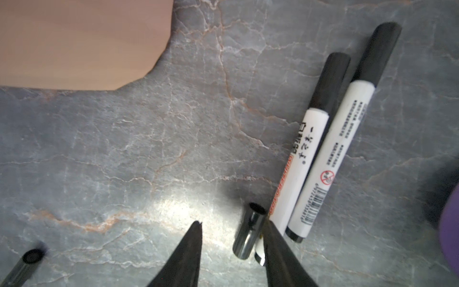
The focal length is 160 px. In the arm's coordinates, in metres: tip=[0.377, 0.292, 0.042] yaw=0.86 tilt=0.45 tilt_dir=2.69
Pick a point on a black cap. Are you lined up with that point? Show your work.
Black cap: at (383, 40)
Spot straight below the gripper: (234, 208)
Offset right in the image: about 0.089 m
Offset up in the image: about 0.105 m
Image right, in the arm's axes = (cos(yaw), sin(yaw)) = (cos(0.86), sin(0.86)) = (0.652, 0.758)
Image up, in the arm's axes = (-sin(yaw), cos(yaw)) = (-0.758, 0.652)
Move = offset right * image right + offset up * image up = 0.089 * (0.652, 0.758) + 0.105 * (-0.758, 0.652) = (-0.022, 0.136) m
Target = tip + move = (0.377, 0.292) + (-0.022, 0.136) = (0.355, 0.428) m
Length of the move = sqrt((-0.022)^2 + 0.136^2) = 0.138 m
Lined up (within 0.02 m)? 0.138 >= 0.02, so no
